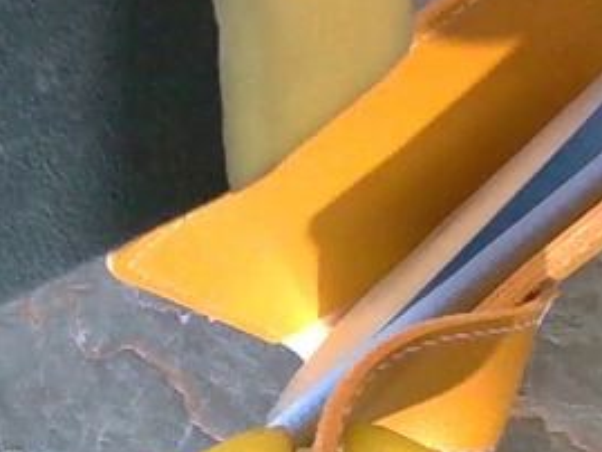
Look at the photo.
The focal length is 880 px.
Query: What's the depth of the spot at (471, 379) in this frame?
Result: 12.3 cm
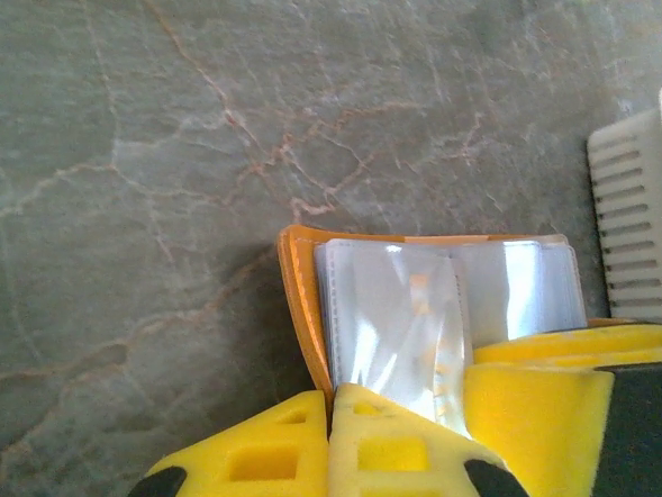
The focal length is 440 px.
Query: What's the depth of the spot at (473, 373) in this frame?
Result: 12.1 cm
